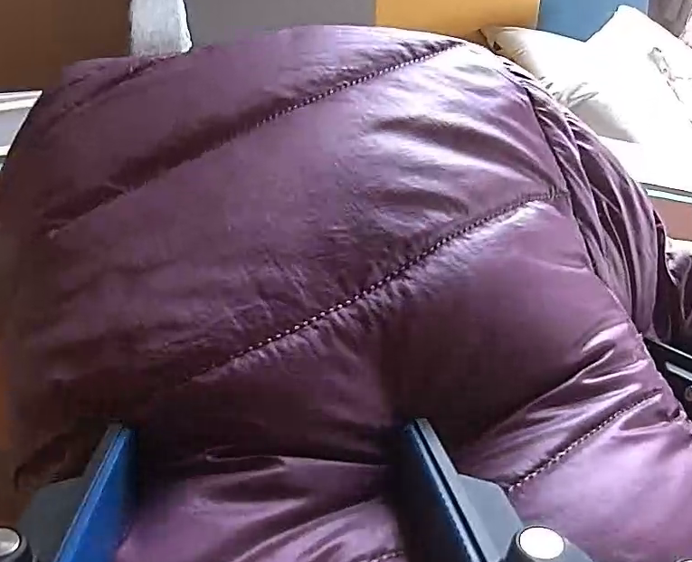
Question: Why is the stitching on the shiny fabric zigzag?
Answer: It isn't zigzag; the stitching runs in fairly straight diagonal lines.

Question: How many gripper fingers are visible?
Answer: Two gripper fingers are visible.

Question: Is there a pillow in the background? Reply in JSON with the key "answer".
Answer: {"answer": "yes"}

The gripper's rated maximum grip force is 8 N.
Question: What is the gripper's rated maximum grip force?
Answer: 8 N

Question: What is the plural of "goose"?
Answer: The plural of "goose" is "geese".

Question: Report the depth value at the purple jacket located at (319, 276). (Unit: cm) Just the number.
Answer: 12.5

